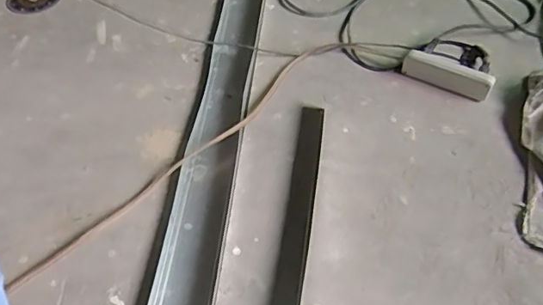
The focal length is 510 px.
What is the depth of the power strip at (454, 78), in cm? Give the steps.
Endpoints: (403, 58), (490, 90)
Physical span ~ 15.4 cm
Apparent span = sqrt((490 - 403)**2 + (90 - 58)**2) = 93 px
Depth = focal length * physical span / apparent span = 510 * 15.4 / 93 = 84.5 cm
